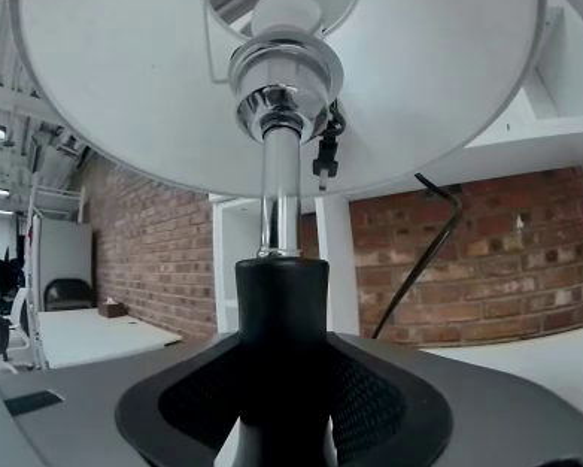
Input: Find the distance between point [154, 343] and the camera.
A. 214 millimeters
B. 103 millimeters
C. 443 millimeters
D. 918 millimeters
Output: D. 918 millimeters
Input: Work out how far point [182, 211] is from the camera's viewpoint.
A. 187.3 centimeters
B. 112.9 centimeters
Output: B. 112.9 centimeters
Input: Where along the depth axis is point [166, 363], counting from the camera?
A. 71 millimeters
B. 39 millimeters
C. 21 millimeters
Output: A. 71 millimeters
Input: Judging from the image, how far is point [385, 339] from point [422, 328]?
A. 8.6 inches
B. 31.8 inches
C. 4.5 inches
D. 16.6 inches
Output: C. 4.5 inches
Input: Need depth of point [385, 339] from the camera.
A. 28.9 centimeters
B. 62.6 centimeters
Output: B. 62.6 centimeters
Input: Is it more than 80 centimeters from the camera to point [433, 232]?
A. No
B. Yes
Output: A. No
